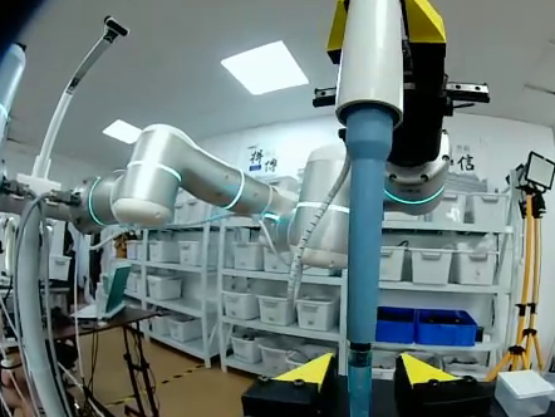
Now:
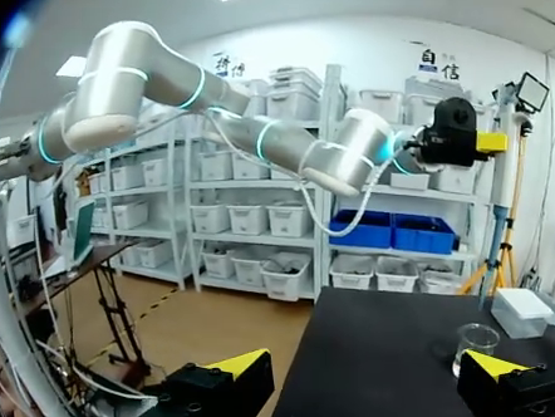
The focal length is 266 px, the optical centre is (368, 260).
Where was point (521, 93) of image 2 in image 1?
[530, 174]
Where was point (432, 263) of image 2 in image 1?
[458, 355]
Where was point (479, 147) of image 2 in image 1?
moved
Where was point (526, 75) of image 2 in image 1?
[532, 154]
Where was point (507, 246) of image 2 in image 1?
[532, 331]
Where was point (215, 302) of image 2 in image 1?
[238, 382]
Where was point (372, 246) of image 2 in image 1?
[396, 341]
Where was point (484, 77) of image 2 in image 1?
[497, 164]
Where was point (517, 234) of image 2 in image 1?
[542, 317]
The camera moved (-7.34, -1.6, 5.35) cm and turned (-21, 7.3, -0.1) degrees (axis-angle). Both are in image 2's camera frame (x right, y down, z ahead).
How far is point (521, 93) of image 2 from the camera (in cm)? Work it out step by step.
In image 1: (530, 174)
Lens distortion: too large to triangulate
Depth ≈ 117.2 cm
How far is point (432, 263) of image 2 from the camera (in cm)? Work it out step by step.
In image 1: (458, 355)
Lens distortion: too large to triangulate
Depth ≈ 231.7 cm
